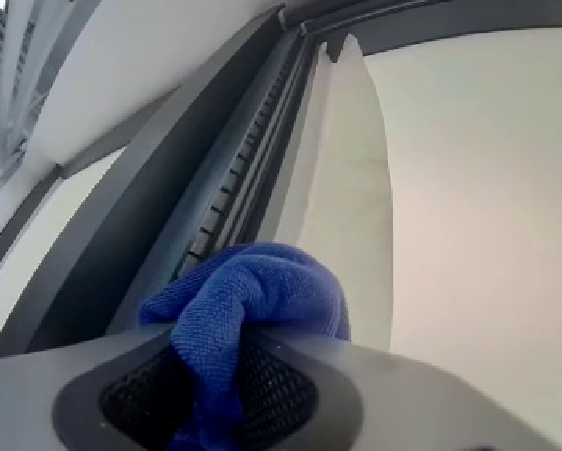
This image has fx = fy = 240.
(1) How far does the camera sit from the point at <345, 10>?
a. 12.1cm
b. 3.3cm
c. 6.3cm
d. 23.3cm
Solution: d.
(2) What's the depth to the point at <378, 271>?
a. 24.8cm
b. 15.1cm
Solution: b.
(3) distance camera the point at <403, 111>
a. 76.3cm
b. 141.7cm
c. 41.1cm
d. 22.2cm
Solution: d.
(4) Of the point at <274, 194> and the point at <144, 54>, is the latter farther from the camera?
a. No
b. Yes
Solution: b.
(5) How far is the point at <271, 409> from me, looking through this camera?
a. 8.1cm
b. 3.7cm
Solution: a.
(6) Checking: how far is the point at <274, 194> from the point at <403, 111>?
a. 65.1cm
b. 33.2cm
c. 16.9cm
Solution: c.
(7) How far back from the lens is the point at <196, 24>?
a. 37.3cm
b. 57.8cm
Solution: a.
